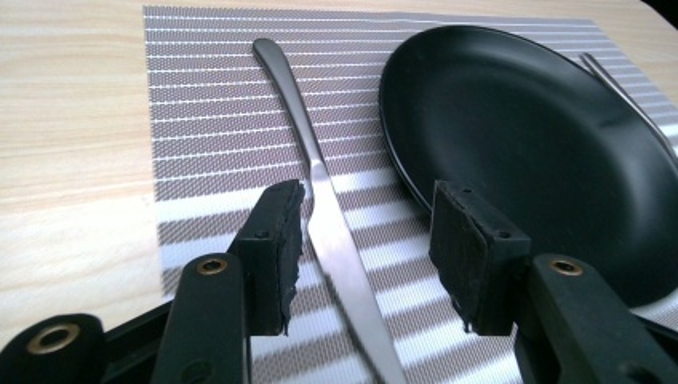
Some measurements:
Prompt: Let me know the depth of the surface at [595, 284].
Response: 6 cm

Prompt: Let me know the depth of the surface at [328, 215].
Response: 18 cm

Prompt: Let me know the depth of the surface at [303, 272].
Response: 16 cm

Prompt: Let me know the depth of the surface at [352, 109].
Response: 23 cm

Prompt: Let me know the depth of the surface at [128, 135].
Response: 18 cm

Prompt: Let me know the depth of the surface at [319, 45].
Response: 25 cm

